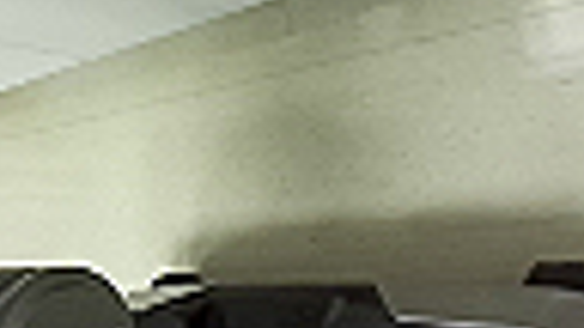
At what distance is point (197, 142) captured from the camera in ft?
3.375

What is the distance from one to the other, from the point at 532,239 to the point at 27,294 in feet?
2.083

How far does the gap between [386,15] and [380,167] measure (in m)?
0.229

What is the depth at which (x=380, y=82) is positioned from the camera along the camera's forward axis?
2.788 ft

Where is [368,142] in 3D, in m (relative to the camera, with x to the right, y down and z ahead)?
(0.112, -0.034, 0.862)

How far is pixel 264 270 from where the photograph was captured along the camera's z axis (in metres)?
0.945

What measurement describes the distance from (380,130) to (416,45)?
0.135 meters

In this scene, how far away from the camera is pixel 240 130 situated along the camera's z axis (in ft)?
3.208

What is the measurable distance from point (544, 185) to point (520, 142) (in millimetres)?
60

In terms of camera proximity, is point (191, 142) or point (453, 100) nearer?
point (453, 100)

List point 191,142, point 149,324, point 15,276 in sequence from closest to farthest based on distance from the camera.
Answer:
1. point 15,276
2. point 149,324
3. point 191,142

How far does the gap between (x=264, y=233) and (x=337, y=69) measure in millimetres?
301

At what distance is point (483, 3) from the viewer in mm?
779

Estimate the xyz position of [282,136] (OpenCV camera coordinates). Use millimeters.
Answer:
(-17, -47, 932)

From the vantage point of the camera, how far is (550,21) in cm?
74.6

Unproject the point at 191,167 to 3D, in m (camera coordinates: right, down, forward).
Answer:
(-0.191, 0.006, 1.035)

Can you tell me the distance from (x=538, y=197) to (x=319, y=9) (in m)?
0.417

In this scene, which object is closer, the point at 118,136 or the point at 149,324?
the point at 149,324

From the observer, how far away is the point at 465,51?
79.3 centimetres

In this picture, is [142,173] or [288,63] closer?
[288,63]

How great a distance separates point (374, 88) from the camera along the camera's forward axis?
854 millimetres

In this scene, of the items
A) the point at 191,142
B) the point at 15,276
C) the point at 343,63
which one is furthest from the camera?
the point at 191,142

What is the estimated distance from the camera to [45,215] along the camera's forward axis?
1284 mm
